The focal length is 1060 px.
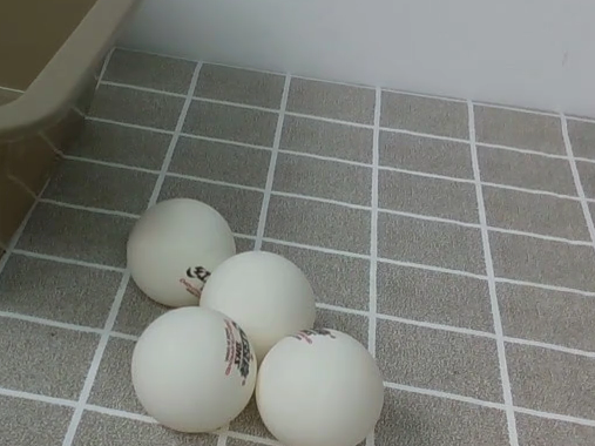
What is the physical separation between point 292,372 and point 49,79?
0.396ft

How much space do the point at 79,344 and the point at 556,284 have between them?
20.0cm

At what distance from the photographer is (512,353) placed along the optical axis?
15.96 inches

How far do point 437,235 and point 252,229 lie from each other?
8.0cm

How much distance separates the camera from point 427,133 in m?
0.549

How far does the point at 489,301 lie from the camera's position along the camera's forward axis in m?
0.433

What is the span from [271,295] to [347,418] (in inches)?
2.15

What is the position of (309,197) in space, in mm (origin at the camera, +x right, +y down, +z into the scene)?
(5, -11, 477)

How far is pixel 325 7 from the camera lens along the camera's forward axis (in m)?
0.564

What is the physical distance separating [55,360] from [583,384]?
19.0 centimetres

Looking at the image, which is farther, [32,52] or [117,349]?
[32,52]

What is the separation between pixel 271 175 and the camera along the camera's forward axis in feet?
1.600

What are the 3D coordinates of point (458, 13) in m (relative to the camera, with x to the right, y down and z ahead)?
(0.081, -0.106, 0.563)

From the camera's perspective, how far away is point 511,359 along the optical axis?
1.321 feet

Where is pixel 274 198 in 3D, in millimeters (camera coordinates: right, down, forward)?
(-10, -11, 472)

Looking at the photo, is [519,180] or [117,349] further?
[519,180]

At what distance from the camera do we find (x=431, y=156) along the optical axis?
0.527m

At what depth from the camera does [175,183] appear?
18.43 inches

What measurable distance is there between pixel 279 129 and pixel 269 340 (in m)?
0.196

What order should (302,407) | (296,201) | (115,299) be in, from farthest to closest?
(296,201), (115,299), (302,407)

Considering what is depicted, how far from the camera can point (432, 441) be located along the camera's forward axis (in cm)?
35.9

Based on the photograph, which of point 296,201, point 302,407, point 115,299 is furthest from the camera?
point 296,201

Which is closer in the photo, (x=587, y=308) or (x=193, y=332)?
(x=193, y=332)
